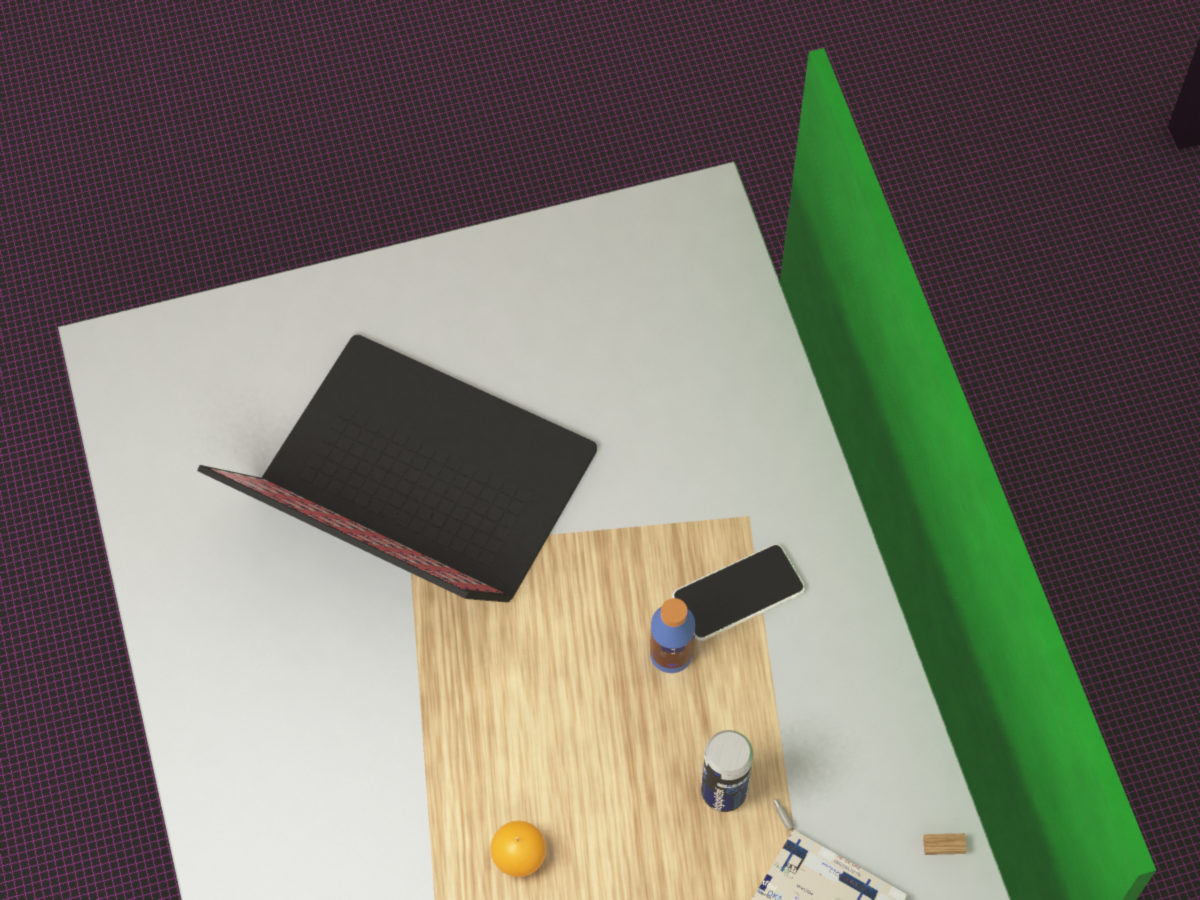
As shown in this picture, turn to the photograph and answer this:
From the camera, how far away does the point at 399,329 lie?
10.076 ft

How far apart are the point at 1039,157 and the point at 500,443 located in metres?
1.423

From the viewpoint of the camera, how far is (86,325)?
307.4cm

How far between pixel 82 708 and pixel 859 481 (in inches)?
47.01

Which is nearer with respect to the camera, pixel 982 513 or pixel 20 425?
pixel 982 513

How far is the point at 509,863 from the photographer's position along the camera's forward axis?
270.7 centimetres

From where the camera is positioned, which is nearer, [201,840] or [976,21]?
[201,840]

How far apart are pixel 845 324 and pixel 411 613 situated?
724mm

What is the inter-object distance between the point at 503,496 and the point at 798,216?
0.647m

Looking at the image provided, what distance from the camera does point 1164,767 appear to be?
3.543 metres

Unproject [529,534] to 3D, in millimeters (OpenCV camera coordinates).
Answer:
(-85, 102, 2928)

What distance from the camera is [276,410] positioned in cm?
301.9

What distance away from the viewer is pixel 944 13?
4.156m

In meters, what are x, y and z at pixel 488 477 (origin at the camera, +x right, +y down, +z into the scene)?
(-0.136, 0.033, 2.962)

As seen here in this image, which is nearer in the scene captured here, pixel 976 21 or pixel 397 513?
pixel 397 513

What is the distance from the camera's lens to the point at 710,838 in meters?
2.769

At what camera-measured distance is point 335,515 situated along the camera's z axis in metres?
2.898

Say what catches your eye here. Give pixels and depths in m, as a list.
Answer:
- bottle (672, 636): 2.773 m
- laptop (423, 472): 2.966 m
